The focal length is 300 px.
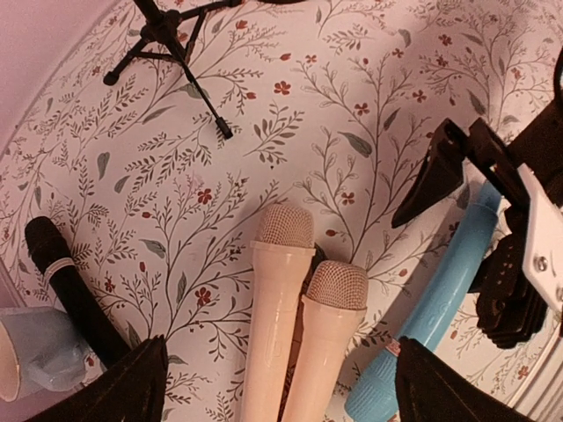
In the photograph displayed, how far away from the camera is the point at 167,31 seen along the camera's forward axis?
22.5cm

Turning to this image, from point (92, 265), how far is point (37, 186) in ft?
0.488

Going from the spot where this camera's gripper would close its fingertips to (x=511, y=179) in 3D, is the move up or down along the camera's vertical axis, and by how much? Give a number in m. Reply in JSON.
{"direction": "up", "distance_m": 0.068}

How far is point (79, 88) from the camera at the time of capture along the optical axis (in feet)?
1.046

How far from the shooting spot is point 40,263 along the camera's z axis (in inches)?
9.36

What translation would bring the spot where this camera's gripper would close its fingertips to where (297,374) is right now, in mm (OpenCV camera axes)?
(15, 79, 116)

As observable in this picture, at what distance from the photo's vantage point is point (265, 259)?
0.684ft

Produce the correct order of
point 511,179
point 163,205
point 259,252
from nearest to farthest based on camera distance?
point 511,179
point 259,252
point 163,205

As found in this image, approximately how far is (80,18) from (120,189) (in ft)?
1.059

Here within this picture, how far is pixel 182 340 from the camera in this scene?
0.249m

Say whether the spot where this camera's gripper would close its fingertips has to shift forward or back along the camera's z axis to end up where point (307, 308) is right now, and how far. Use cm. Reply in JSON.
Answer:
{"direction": "forward", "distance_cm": 11.5}

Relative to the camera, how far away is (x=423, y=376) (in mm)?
71

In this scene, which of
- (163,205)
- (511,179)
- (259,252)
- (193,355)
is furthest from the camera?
(163,205)

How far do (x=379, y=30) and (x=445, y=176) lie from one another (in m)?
0.211

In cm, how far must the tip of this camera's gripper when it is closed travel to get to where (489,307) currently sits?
9.5

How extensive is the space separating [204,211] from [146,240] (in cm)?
6.7

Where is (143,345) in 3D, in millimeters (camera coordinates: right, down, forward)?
(-44, 45, 83)

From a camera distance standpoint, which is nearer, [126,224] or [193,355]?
[193,355]

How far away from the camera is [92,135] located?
30.0 cm

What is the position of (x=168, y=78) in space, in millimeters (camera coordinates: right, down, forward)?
(-123, -143, 298)

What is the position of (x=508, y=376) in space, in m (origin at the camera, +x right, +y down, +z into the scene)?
(0.225, 0.166, 0.201)

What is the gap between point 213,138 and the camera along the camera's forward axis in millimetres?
277

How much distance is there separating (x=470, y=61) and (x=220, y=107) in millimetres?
278

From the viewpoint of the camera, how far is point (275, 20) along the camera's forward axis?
0.964 ft

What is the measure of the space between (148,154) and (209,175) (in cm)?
7.5

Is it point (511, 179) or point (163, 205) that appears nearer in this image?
point (511, 179)
